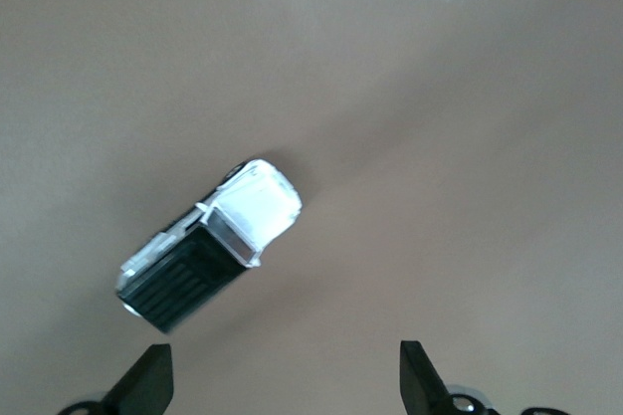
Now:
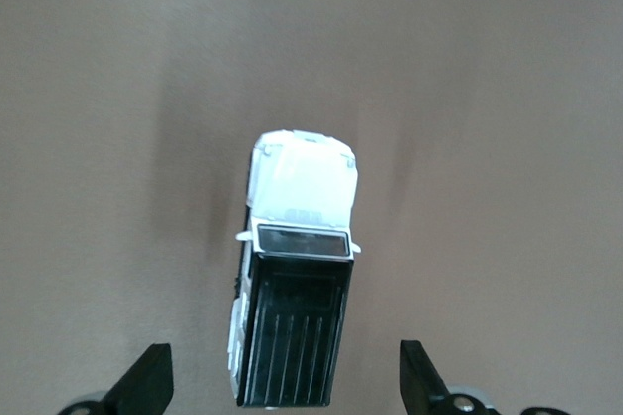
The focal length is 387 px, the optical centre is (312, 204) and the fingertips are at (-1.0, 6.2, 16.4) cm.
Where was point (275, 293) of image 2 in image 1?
[192, 251]
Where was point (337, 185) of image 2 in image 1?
[274, 221]
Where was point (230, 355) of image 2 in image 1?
[130, 262]
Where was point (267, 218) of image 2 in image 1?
[223, 207]
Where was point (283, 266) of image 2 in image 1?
[210, 240]
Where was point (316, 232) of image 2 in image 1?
[242, 237]
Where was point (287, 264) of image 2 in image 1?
[213, 241]
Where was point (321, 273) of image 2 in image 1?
[225, 261]
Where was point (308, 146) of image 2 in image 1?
[277, 188]
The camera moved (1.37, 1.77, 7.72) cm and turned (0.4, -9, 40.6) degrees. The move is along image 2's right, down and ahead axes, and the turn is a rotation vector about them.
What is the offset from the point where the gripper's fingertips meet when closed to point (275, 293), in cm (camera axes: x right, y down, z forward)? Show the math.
Same point in image 1: (192, 251)
Lens distortion: small
Without the rotation = (192, 251) rotated by (-0.4, 9, -40.6) degrees = (309, 297)
Disparity in x = 309 - 275 = 34 px
Pixels from centre = 309 - 312 = -3 px
Depth = (focal length * move right - pixels from centre * move ahead) / disparity = (387 * 1.37 - (-3) * 7.72) / 34 = (530.19 - (-23.16)) / 34 = 553.35 / 34 = 16.3 cm
Right of the camera = (x - centre x) * depth / focal length = (275 - 312) * 16.3 / 387 = -1.6 cm
Down from the camera = (y - centre y) * depth / focal length = (293 - 204) * 16.3 / 387 = 3.7 cm
Offset = (right, down, depth) - fingertips = (-1.6, 3.7, 16.3) - (-1.0, 6.2, 16.4) = (-0.6, -2.5, -0.1) cm
Between the fingers? no
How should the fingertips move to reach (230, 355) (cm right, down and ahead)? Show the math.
Same point in image 1: (130, 262)
Lens distortion: small
Without the rotation = (130, 262) rotated by (-0.4, 9, -40.6) degrees = (272, 342)
Disparity in x = 272 - 230 = 42 px
Pixels from centre = 272 - 312 = -40 px
Depth = (focal length * move right - pixels from centre * move ahead) / disparity = (387 * 1.37 - (-40) * 7.72) / 42 = (530.19 - (-308.8)) / 42 = 838.99 / 42 = 20.0 cm
Right of the camera = (x - centre x) * depth / focal length = (230 - 312) * 20.0 / 387 = -4.2 cm
Down from the camera = (y - centre y) * depth / focal length = (355 - 204) * 20.0 / 387 = 7.8 cm
Offset = (right, down, depth) - fingertips = (-4.2, 7.8, 20.0) - (-1.0, 6.2, 16.4) = (-3.2, 1.6, 3.6) cm
Between the fingers? no
